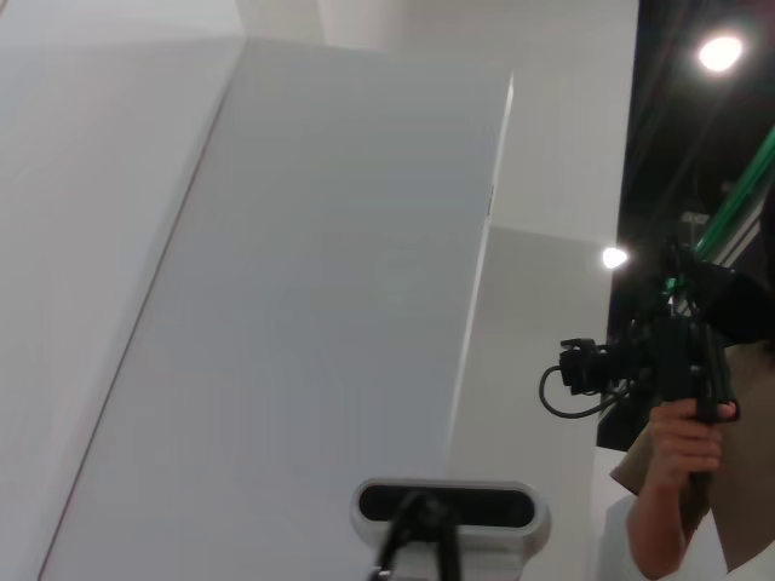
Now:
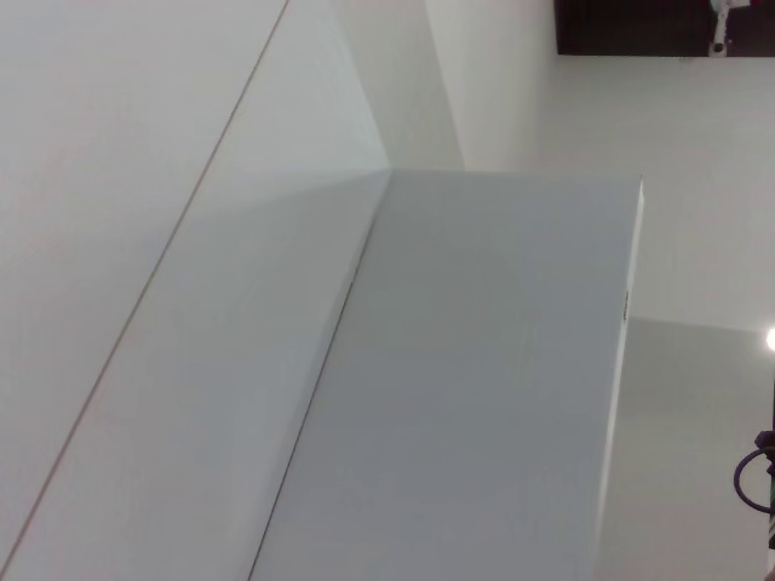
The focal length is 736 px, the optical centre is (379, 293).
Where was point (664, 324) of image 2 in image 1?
[511, 236]
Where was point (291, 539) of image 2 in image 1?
[119, 439]
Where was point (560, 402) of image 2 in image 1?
[419, 297]
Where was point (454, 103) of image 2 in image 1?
out of view
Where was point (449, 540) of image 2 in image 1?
[297, 438]
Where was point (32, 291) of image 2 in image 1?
out of view
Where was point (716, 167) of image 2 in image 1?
[570, 84]
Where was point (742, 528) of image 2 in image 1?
[569, 427]
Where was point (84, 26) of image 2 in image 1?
out of view
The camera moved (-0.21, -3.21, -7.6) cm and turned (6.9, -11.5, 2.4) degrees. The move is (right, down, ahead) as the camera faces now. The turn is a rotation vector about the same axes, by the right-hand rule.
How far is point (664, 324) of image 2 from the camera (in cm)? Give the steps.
Same point in image 1: (511, 236)
Lens distortion: small
Corrected for the turn = (511, 236) rotated by (-6.9, 11.5, -2.4) degrees = (670, 315)
Shift in y = 315 - 324 = -9 px, too small to triangulate
Estimated depth ~ 227.1 cm
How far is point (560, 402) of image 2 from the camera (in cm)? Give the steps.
Same point in image 1: (419, 297)
Lens distortion: small
Corrected for the turn = (419, 297) rotated by (-6.9, 11.5, -2.4) degrees = (574, 383)
Shift in y = 383 - 402 = -19 px
Pixels from centre = 383 - 293 = 90 px
Depth = (focal length * move down - pixels from centre * move ahead) / shift = (736 * (-3.21) - 90 * (-7.6)) / (-19) = (-2362.56 - (-684)) / (-19) = -1678.56 / (-19) = 88.3 cm
